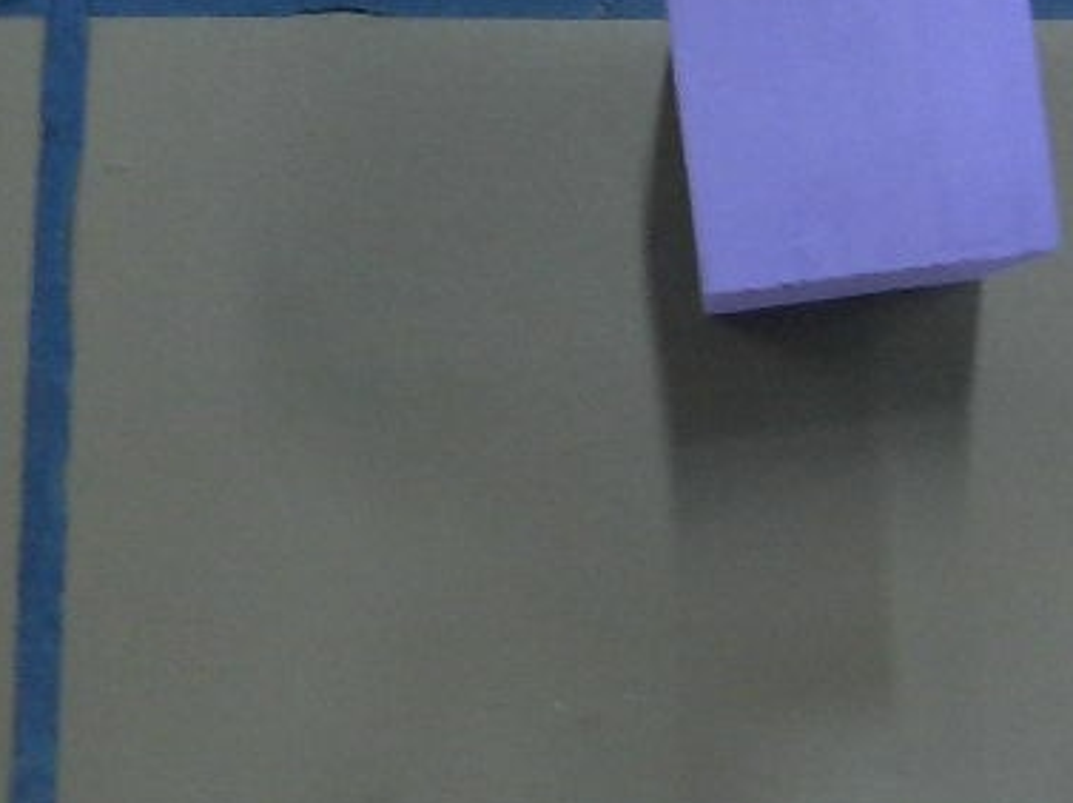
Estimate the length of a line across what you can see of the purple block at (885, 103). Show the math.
Physical size: about 6.0 cm
Edges: (684, 129), (1040, 84)
Size in pixels = sqrt((1040 - 684)^2 + (129 - 84)^2) = 359 px
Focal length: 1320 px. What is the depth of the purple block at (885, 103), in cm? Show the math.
Distance from the camera = focal length * physical size / size in pixels = 1320 * 6.0 / 359 = 22.1 cm
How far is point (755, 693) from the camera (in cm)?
27.4
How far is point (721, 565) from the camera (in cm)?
27.5
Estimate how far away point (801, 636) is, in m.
0.275
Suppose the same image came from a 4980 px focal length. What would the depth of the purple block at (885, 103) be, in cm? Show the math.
Distance from the camera = focal length * physical size / size in pixels = 4980 * 6.0 / 359 = 83.2 cm
